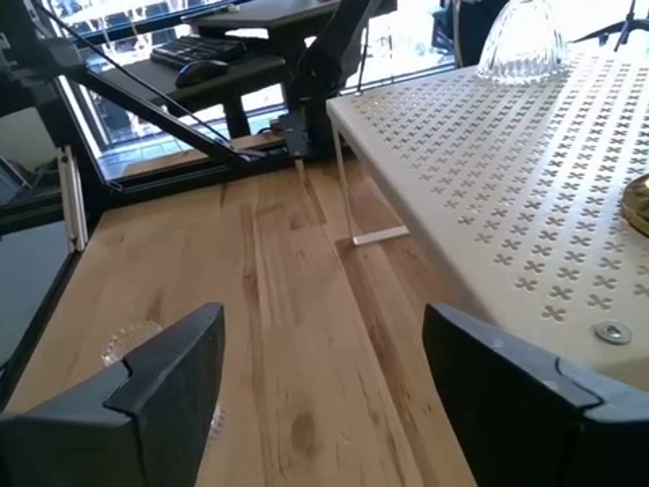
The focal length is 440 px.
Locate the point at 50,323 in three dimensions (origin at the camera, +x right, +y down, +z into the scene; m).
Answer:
(-0.290, 0.085, 0.439)

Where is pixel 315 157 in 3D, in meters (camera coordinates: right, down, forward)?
(-0.015, -0.130, 0.663)

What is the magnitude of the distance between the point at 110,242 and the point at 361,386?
0.409 m

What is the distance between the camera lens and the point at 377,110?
1.150 feet

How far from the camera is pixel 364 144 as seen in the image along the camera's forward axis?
0.985 feet

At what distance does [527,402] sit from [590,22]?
13.643ft

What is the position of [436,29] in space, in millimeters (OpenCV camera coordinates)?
(739, -1434, 2974)

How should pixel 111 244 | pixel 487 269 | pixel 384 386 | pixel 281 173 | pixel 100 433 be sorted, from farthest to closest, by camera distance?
pixel 281 173, pixel 111 244, pixel 384 386, pixel 487 269, pixel 100 433

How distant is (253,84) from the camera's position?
1002mm

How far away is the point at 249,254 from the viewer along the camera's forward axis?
1.604 ft

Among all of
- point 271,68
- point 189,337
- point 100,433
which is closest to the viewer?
point 100,433

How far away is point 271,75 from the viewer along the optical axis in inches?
40.11

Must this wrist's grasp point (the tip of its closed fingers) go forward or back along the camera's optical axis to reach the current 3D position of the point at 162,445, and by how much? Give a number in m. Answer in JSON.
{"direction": "back", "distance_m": 0.045}

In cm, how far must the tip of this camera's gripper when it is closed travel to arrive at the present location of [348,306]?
29.0

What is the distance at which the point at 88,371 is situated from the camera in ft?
1.229

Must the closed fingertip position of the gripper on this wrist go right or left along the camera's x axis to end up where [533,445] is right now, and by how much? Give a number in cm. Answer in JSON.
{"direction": "right", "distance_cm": 3.0}

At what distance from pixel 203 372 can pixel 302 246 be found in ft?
1.321

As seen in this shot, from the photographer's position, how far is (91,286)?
1.593 ft

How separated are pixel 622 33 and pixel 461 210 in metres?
4.079

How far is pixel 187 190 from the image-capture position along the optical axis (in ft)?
2.172

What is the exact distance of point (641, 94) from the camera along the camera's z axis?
0.959ft

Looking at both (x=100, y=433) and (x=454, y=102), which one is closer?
(x=100, y=433)

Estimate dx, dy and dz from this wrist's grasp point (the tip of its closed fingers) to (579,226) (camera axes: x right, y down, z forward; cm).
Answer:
(10.4, -2.5, 8.0)

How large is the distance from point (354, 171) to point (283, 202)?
116 mm

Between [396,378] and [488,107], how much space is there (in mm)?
205

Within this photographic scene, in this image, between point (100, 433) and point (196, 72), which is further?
point (196, 72)

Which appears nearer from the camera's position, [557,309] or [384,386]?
[557,309]
